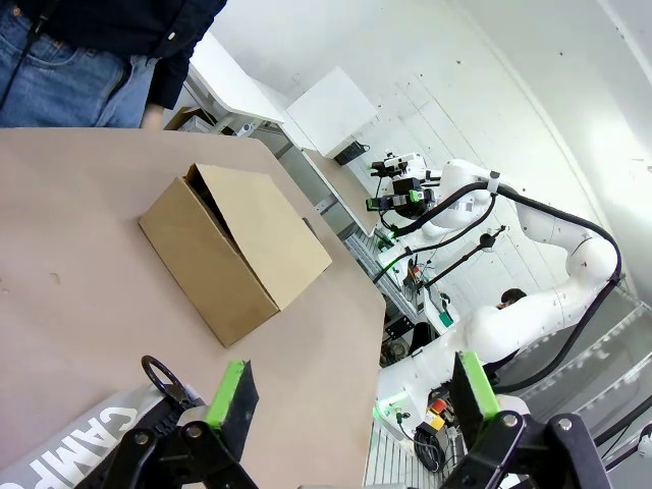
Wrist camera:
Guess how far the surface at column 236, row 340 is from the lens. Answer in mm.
384 millimeters
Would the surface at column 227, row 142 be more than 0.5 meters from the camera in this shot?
yes
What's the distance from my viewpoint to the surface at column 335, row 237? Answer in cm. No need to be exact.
101 centimeters
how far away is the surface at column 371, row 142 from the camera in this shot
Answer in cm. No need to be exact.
312 centimeters
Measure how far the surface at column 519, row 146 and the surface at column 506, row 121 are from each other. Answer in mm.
244 millimeters
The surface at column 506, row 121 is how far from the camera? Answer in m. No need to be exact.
2.86 meters
